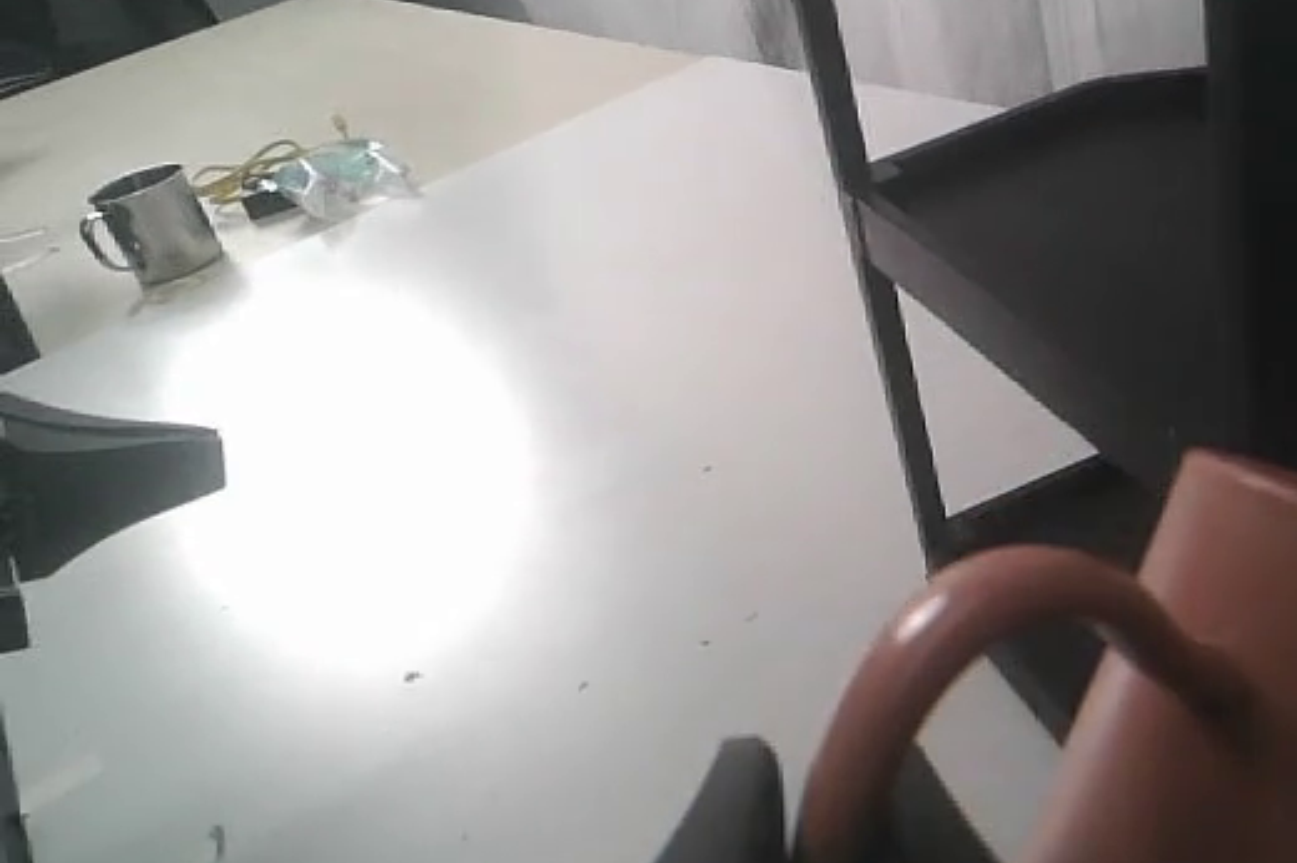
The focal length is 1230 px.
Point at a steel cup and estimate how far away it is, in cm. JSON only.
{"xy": [148, 218], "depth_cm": 112.7}
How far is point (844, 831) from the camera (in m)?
0.097
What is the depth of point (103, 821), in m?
0.531
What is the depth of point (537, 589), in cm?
60.2
